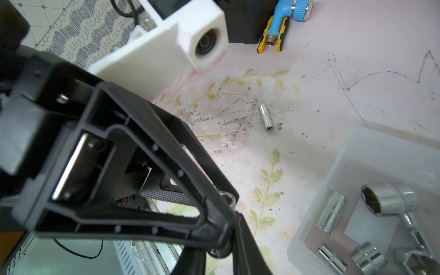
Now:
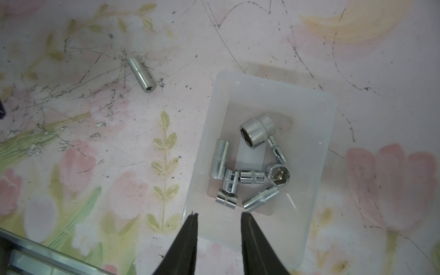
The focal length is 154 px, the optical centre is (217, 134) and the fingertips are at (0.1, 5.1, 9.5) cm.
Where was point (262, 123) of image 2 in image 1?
[399, 191]
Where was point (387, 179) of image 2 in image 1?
out of view
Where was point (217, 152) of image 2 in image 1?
[330, 203]
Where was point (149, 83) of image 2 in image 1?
[271, 124]
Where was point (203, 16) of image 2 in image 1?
[332, 80]
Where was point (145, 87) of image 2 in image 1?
[267, 127]
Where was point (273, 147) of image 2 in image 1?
[413, 229]
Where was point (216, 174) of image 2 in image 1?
[323, 226]
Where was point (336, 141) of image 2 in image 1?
out of view
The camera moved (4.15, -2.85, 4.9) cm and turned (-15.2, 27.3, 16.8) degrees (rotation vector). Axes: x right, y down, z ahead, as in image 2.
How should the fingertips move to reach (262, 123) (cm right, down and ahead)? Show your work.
In image 1: (399, 191)
Lens distortion: small
With the camera's turn undone = (399, 191) rotated by (15.2, -27.3, -16.8) degrees = (280, 109)
Shift in x = 280 - 262 = 18 px
Pixels from centre = 280 - 217 = 63 px
Depth = (focal length * move right - pixels from centre * move ahead) / shift = (154 * 4.15 - 63 * 4.9) / 18 = (639.1 - 308.7) / 18 = 330.4 / 18 = 18.4 cm
Right of the camera = (x - centre x) * depth / focal length = (262 - 217) * 18.4 / 154 = 5.4 cm
Down from the camera = (y - centre y) * depth / focal length = (123 - 134) * 18.4 / 154 = -1.3 cm
Offset = (right, down, depth) - fingertips = (5.4, -1.3, 18.4) - (0.1, 5.1, 9.5) = (5.3, -6.4, 8.9) cm
Would closing now pinch that exact spot? no
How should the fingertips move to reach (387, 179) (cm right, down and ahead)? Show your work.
In image 1: out of view, so can't triangulate
Estimated depth ≈ 19.2 cm
Right of the camera ≈ 21.3 cm
Down from the camera ≈ 5.3 cm
Offset = (right, down, depth) - fingertips = (21.3, 5.3, 19.2) - (0.1, 5.1, 9.5) = (21.2, 0.2, 9.7) cm
Would closing now pinch that exact spot? no
